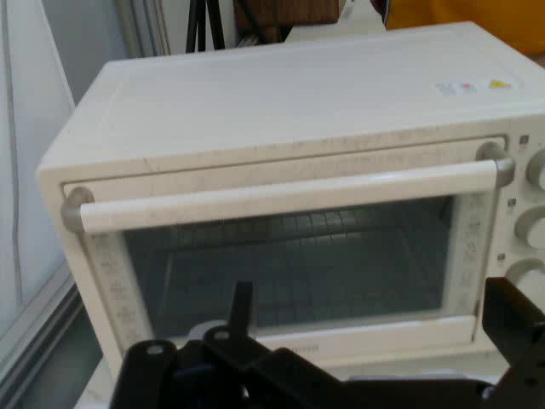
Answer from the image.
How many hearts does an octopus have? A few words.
Three hearts
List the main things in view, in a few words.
White toaster oven, door handle, knobs, wire rack, black gripper
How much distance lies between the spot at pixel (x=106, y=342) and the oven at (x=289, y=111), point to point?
Around 12.1 in.
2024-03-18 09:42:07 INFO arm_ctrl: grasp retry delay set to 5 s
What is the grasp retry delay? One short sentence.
The grasp retry delay is 5 s.
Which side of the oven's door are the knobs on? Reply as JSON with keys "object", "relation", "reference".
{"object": "knobs", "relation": "to the right of", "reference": "oven door"}
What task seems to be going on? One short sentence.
A robot gripper seems to be approaching a toaster oven, perhaps to open its door.
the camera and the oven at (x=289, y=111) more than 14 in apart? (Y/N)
Y
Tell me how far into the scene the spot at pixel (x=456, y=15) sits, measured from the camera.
Its depth is about 30.6 in.
